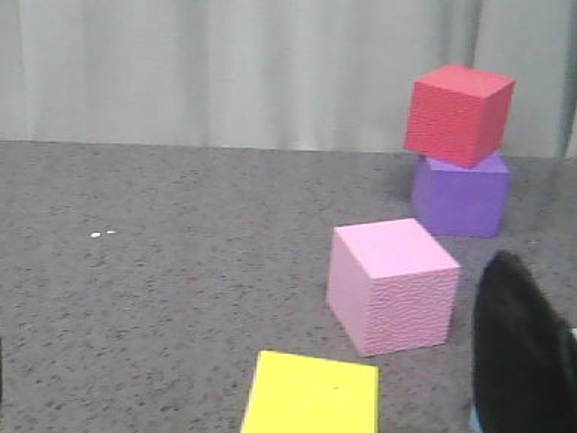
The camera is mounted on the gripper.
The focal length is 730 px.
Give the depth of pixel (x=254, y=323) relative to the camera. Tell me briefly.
About 0.498 m.
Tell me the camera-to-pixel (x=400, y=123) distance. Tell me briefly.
It's 0.748 m away.
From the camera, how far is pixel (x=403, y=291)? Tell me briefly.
The camera is 0.456 m from pixel (x=403, y=291).
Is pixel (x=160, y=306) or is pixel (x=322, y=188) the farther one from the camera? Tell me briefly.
Pixel (x=322, y=188) is further.
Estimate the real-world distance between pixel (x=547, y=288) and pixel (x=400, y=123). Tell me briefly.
I'd say 0.255 m.
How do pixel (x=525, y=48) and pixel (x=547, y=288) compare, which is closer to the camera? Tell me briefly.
Going with pixel (x=547, y=288).
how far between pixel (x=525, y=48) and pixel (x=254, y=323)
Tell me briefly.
About 0.399 m, straight-line.
